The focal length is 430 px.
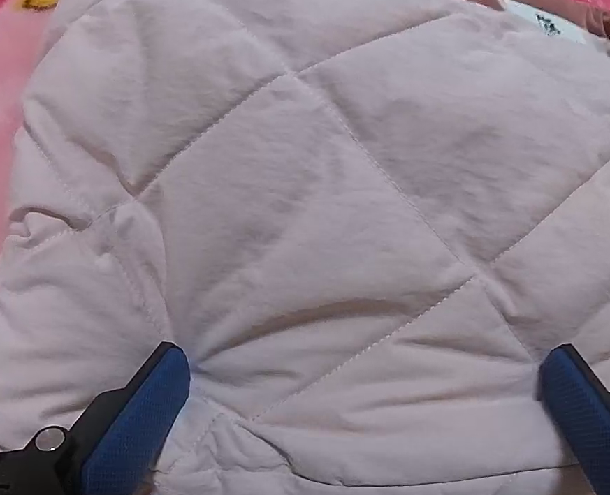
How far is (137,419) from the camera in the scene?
0.270ft

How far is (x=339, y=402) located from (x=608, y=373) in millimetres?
76

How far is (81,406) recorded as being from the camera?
0.094m

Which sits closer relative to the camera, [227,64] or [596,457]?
[596,457]

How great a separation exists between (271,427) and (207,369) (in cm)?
2.2

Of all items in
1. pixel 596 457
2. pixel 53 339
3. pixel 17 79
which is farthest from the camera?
pixel 17 79

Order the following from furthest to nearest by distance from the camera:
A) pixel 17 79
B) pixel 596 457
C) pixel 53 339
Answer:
pixel 17 79 → pixel 53 339 → pixel 596 457

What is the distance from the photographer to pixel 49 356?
9.7 cm

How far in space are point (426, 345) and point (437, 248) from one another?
24mm

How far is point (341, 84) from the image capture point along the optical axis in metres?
0.108

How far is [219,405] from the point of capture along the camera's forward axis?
102 millimetres

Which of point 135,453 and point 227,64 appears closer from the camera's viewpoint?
point 135,453

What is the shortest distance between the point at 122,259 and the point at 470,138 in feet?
0.328

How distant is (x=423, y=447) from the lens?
9.3 cm

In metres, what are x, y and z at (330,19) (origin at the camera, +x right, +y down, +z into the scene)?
(0.006, -0.068, 0.115)

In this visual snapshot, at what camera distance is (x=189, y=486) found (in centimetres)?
9.2

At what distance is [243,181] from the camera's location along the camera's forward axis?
108mm

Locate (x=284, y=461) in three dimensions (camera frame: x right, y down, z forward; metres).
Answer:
(-0.006, 0.052, 0.096)

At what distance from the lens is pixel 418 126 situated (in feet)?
0.347

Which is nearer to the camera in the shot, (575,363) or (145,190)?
(575,363)

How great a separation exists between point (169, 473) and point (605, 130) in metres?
0.164

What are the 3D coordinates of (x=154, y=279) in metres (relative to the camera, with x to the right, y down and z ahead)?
(-0.041, 0.009, 0.111)
